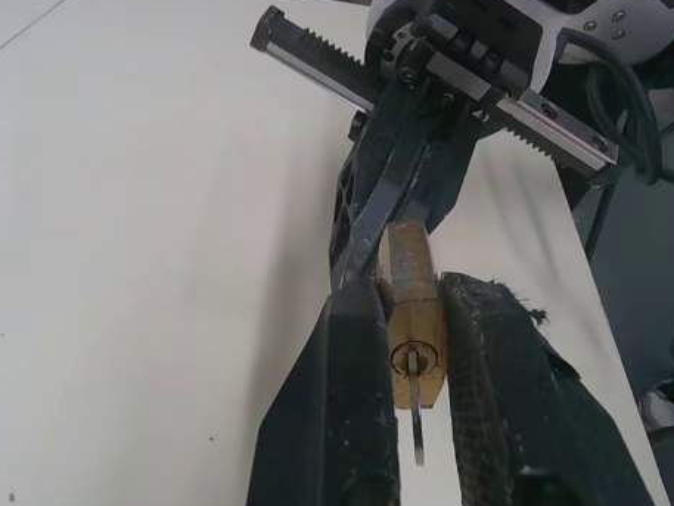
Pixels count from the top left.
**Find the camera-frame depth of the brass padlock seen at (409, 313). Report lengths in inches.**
4 inches

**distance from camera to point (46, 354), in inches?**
9 inches

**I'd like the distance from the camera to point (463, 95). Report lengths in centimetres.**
16 centimetres

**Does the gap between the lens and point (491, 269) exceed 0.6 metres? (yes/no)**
no

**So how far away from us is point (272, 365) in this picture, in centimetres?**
25 centimetres

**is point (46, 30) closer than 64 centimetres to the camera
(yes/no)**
yes

